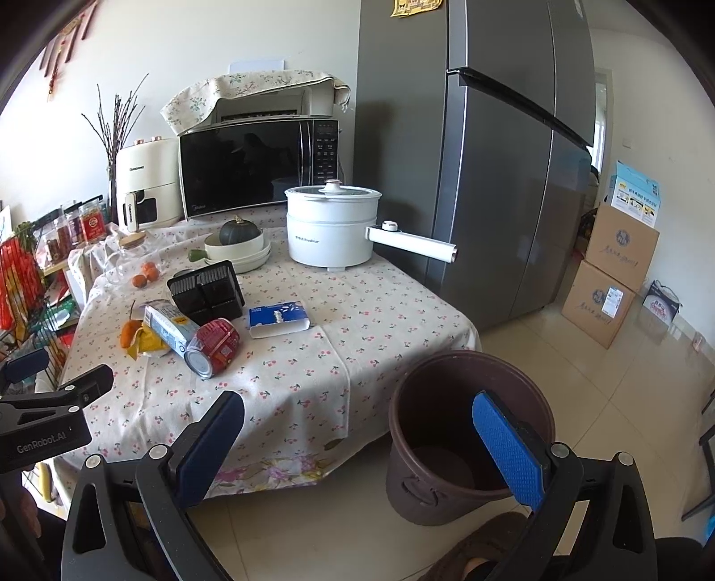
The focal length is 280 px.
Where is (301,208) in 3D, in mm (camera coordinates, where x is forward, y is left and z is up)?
(564, 126, 232)

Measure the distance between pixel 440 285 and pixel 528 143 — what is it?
0.508 meters

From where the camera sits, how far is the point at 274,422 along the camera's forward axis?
1.057ft

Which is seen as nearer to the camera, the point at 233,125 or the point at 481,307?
the point at 233,125

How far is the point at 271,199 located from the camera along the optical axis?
0.710 m

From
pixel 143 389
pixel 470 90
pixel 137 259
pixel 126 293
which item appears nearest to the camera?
pixel 143 389

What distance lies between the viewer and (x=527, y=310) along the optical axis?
1010 millimetres

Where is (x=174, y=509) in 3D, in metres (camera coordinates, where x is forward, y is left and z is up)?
(0.041, 0.043, -0.046)

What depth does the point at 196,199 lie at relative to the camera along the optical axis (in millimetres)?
603

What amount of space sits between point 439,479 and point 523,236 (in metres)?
0.786

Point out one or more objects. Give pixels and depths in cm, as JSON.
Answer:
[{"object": "brown bin", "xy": [469, 438], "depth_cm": 51.3}, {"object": "blue box", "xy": [278, 318], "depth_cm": 41.4}, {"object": "grey fridge", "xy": [492, 157], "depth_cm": 53.8}]

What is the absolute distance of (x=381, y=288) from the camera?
1.887 ft

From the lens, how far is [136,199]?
54.3cm

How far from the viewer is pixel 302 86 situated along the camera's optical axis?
0.513m

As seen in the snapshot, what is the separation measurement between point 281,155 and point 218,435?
0.755 metres

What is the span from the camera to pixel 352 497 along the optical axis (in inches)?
19.07

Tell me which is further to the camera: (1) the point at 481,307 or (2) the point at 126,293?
(1) the point at 481,307

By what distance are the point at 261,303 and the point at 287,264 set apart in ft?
0.607
